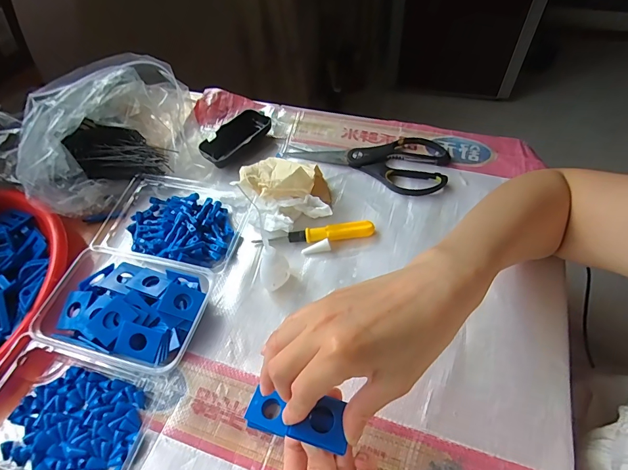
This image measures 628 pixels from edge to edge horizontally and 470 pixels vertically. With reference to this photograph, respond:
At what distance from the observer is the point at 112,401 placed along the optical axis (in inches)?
13.92

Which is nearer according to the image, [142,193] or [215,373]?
[215,373]

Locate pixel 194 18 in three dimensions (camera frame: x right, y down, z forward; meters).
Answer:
(-0.388, -0.704, 1.196)

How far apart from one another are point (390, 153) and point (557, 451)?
0.370 meters

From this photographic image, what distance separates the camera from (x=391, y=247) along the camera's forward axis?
0.434 metres

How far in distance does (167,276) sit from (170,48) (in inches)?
44.98

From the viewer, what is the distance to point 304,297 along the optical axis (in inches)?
15.93

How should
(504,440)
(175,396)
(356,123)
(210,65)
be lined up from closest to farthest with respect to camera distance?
(504,440), (175,396), (356,123), (210,65)

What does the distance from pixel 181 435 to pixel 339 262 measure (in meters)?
0.232

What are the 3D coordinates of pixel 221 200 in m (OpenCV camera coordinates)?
(-0.121, -0.045, 0.478)

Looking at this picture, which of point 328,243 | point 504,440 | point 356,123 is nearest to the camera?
point 504,440

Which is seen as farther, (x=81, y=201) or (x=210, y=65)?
(x=210, y=65)

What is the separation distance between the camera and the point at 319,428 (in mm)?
262

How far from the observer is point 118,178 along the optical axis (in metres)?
0.492

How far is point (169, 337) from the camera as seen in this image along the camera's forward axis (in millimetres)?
368

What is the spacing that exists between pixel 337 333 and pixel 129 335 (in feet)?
0.827

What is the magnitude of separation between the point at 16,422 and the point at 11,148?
32.3cm

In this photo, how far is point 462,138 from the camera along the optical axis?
1.732ft

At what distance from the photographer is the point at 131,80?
529 mm

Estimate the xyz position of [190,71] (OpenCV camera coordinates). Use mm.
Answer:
(-449, -594, 1335)

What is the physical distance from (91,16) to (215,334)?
122.3cm

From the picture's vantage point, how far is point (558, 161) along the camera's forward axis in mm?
2456
